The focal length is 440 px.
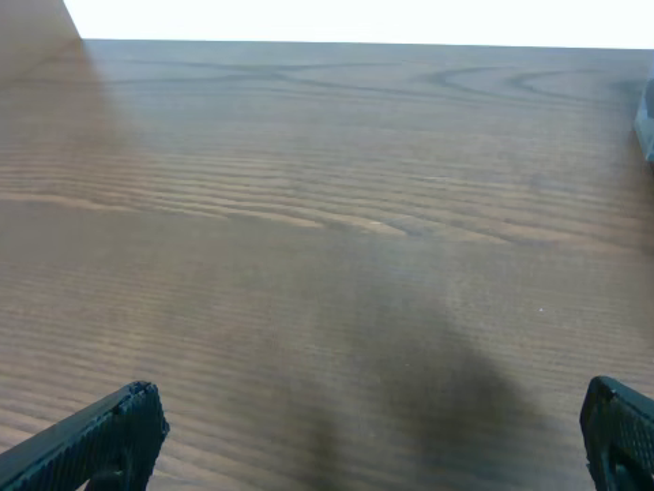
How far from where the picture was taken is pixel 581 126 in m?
0.40

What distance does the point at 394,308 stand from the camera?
10.85 inches

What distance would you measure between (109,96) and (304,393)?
446 mm

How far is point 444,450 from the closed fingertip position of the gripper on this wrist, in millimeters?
145

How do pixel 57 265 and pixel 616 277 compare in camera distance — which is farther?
pixel 57 265

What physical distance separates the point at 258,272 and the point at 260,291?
0.68 inches

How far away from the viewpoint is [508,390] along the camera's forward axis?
0.755 ft

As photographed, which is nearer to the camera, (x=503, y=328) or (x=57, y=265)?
(x=503, y=328)

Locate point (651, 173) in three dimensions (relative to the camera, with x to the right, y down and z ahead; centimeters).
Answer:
(26.6, -5.8, 33.9)

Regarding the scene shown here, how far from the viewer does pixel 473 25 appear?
53.3 centimetres

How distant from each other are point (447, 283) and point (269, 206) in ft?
0.51

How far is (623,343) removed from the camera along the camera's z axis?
0.790 ft

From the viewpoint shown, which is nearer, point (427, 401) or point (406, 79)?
point (427, 401)

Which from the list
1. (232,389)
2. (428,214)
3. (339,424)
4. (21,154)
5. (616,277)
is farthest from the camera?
(21,154)

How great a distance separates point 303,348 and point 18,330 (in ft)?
0.61

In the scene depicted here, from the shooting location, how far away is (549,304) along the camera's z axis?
264 millimetres

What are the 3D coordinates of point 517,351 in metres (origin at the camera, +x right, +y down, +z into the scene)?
(0.109, 0.061, 0.246)

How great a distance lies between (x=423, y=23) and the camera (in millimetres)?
546

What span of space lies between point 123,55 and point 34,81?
0.11 metres

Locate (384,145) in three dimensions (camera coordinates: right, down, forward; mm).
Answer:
(54, -92, 403)

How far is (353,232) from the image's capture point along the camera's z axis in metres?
0.33

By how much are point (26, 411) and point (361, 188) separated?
0.854 feet

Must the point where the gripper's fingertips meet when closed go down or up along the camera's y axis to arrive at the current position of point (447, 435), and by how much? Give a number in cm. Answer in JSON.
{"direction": "down", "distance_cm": 6.2}

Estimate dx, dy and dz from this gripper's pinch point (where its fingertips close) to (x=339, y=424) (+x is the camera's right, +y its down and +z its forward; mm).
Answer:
(0, 59, 134)

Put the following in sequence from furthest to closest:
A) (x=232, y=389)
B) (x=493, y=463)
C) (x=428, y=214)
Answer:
1. (x=428, y=214)
2. (x=232, y=389)
3. (x=493, y=463)

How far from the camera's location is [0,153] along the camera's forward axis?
17.95 inches

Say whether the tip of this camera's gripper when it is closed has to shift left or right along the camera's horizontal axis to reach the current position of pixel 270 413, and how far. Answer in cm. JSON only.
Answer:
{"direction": "left", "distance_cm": 3.6}
